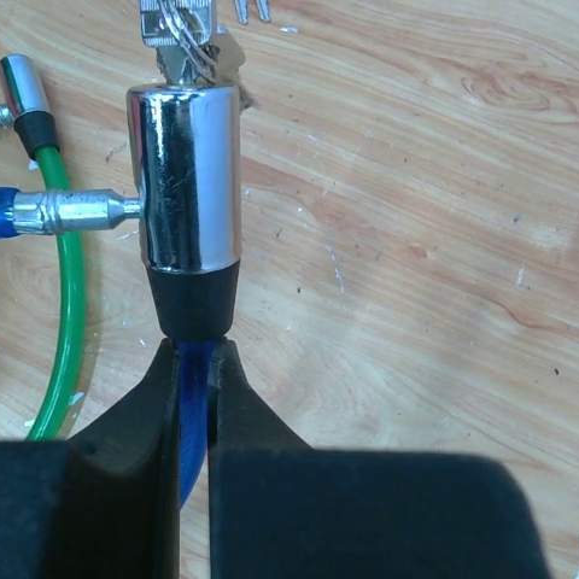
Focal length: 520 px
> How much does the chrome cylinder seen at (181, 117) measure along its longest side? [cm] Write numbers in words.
Four centimetres.
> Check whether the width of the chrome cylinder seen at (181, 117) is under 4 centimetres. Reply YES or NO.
YES.
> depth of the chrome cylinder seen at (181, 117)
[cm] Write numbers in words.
Ten centimetres.
